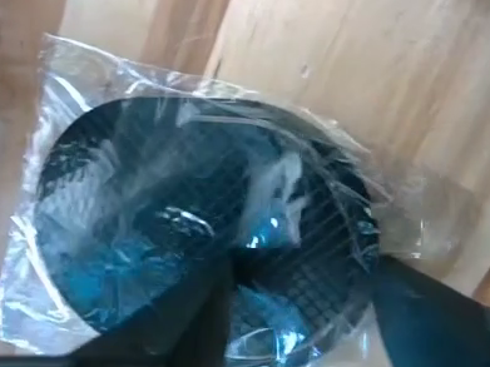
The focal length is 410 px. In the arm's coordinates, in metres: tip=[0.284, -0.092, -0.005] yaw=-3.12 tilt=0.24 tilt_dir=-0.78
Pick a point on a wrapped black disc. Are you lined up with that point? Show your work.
Wrapped black disc: pixel (199, 216)
Going straight down, the gripper lands at: (300, 277)
Error right in the picture ≈ -0.023 m
Error up in the picture ≈ 0.019 m
Picture right, in the arm's axes = (cos(yaw), sin(yaw)) = (cos(-3.12), sin(-3.12)) = (-1.000, -0.022)
Picture up, in the arm's axes = (-sin(yaw), cos(yaw)) = (0.022, -1.000)
Move = error right × picture right + error up × picture up = -0.023 × (-1.000, -0.022) + 0.019 × (0.022, -1.000) = (0.023, -0.018) m
New position = tip + move = (0.284, -0.092) + (0.023, -0.018) = (0.307, -0.110) m
Length of the move = √(0.023² + (-0.018)²) = 0.029 m
Lined up (within 0.02 m)? 0.029 ≥ 0.02, so no
